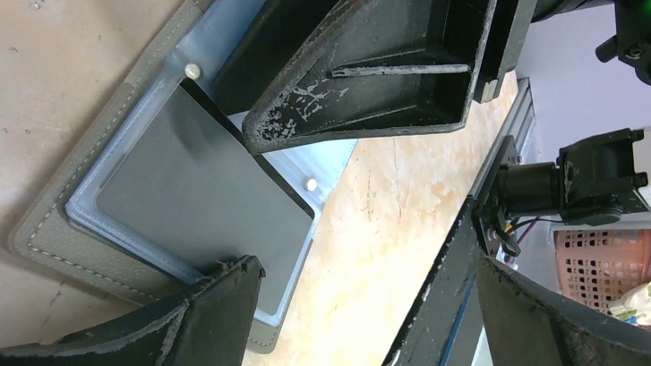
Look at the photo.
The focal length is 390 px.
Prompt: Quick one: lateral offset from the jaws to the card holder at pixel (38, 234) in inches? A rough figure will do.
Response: left: 4

